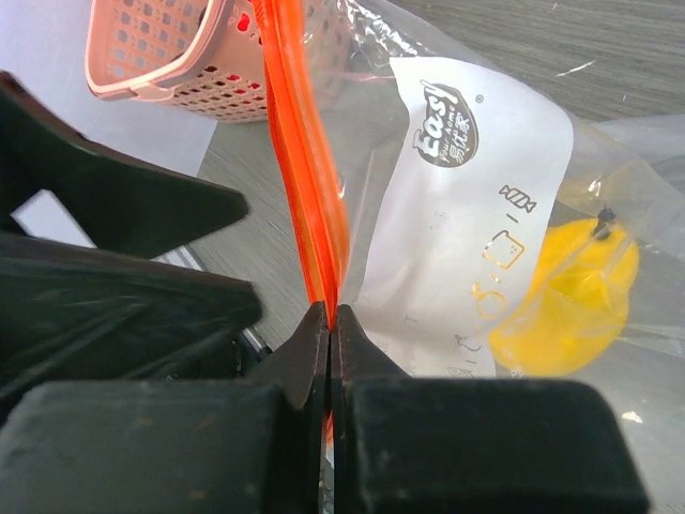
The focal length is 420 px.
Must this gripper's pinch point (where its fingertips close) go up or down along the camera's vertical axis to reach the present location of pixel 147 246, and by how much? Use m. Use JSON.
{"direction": "up", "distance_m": 0.025}

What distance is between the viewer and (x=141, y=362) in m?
0.128

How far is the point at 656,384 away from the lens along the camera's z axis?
0.255 metres

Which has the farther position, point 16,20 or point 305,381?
point 16,20

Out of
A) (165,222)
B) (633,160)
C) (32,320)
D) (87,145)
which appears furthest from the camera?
(633,160)

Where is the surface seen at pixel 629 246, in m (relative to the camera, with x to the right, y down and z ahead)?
(0.182, -0.009, 0.258)

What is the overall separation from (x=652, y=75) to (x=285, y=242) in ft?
1.173

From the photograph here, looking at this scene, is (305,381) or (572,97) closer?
(305,381)

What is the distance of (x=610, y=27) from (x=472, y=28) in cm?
10.7

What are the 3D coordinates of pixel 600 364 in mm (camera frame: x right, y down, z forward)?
(175, 68, 275)

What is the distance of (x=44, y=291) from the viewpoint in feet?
0.358

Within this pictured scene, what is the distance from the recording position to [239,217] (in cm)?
21.5

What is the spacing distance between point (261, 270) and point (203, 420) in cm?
48.7

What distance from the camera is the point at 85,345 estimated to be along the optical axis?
0.118 m

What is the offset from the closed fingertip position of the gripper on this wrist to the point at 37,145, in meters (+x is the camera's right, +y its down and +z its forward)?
(-0.125, -0.068, 0.028)

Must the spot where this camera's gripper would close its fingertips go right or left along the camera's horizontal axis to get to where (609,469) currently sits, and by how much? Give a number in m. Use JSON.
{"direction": "right", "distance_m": 0.022}

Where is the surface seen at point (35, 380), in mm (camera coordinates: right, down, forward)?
(-81, 32, 112)

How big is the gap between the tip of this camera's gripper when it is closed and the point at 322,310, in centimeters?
1.7

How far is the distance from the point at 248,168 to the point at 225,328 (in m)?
0.448

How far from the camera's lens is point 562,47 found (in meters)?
0.308

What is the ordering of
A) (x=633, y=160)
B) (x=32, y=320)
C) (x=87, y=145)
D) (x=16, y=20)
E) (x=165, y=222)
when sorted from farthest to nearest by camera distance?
(x=16, y=20), (x=633, y=160), (x=165, y=222), (x=87, y=145), (x=32, y=320)

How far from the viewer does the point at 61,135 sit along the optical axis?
0.178m

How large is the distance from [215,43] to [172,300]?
0.874ft

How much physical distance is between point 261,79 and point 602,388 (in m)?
0.363

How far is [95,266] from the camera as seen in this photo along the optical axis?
0.364ft

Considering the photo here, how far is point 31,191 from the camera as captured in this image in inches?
6.89

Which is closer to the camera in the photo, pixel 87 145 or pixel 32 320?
pixel 32 320
